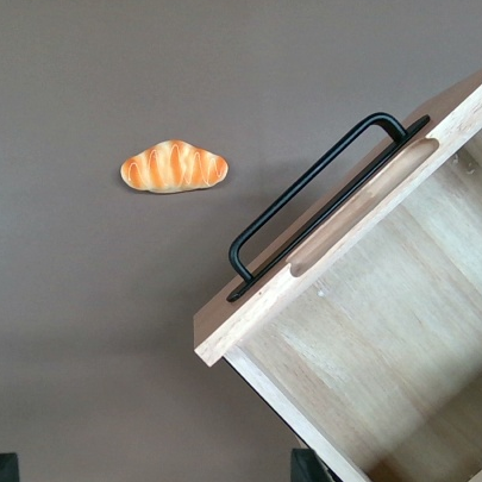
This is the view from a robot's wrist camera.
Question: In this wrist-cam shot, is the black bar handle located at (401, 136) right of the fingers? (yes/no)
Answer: yes

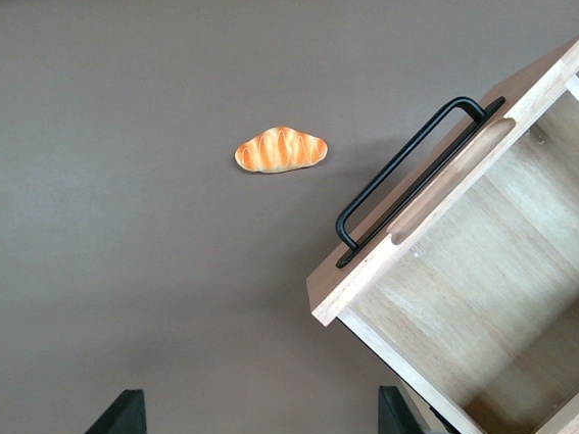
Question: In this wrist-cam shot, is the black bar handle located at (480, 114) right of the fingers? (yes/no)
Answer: yes

